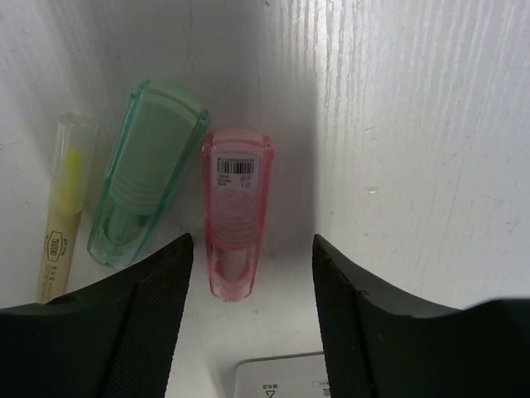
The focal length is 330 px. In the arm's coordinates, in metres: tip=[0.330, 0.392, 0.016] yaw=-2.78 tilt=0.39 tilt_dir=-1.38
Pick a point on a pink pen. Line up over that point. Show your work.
Pink pen: pixel (238, 155)
Going straight down, the gripper lands at: (251, 240)
Gap right in the image ≈ -0.005 m
Gap up in the image ≈ 0.046 m
Image right, in the arm's axes = (cos(yaw), sin(yaw)) = (cos(-2.78), sin(-2.78)) = (-0.935, -0.354)
Image up, in the arm's axes = (-sin(yaw), cos(yaw)) = (0.354, -0.935)
Move = gap right * image right + gap up * image up = -0.005 * (-0.935, -0.354) + 0.046 * (0.354, -0.935) = (0.021, -0.041) m
Target = tip + move = (0.330, 0.392) + (0.021, -0.041) = (0.351, 0.351) m
Length of the move = sqrt(0.021^2 + (-0.041)^2) = 0.046 m
Already lined up (within 0.02 m)? 0.046 >= 0.02, so no
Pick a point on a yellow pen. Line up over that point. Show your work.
Yellow pen: pixel (78, 132)
Going straight down, the gripper lands at: (251, 240)
Gap right in the image ≈ -0.063 m
Gap up in the image ≈ 0.053 m
Image right, in the arm's axes = (cos(yaw), sin(yaw)) = (cos(-2.78), sin(-2.78)) = (-0.935, -0.354)
Image up, in the arm's axes = (-sin(yaw), cos(yaw)) = (0.354, -0.935)
Move = gap right * image right + gap up * image up = -0.063 * (-0.935, -0.354) + 0.053 * (0.354, -0.935) = (0.078, -0.027) m
Target = tip + move = (0.330, 0.392) + (0.078, -0.027) = (0.408, 0.365) m
Length of the move = sqrt(0.078^2 + (-0.027)^2) = 0.083 m
Already lined up (within 0.02 m)? 0.083 >= 0.02, so no
